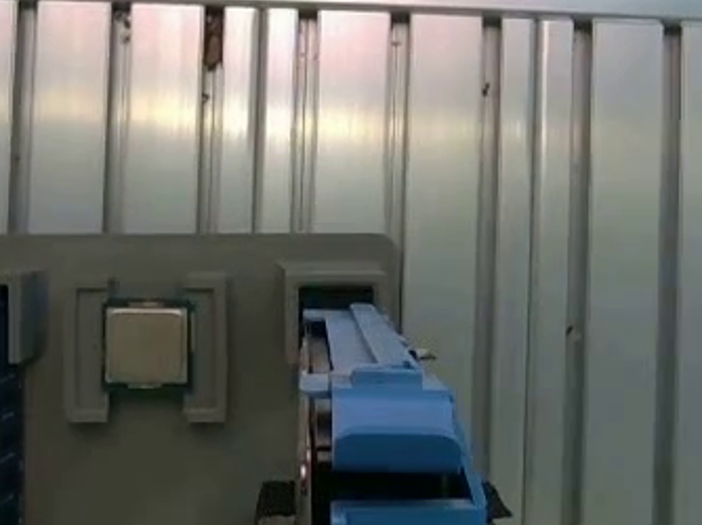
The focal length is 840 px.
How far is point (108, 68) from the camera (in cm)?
35.5
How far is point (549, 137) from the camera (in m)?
0.36
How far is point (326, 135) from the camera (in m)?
0.36
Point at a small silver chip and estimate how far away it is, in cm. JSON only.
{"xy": [146, 334], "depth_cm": 33.1}
